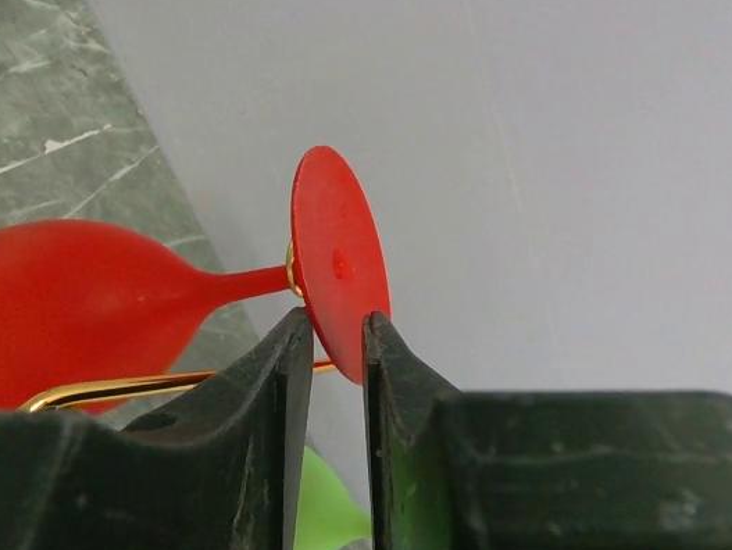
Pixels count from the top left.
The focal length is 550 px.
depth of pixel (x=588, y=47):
0.30 m
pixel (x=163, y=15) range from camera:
0.41 m
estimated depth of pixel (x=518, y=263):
0.40 m
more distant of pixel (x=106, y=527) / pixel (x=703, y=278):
pixel (x=703, y=278)
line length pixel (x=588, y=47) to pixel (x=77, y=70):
0.37 m
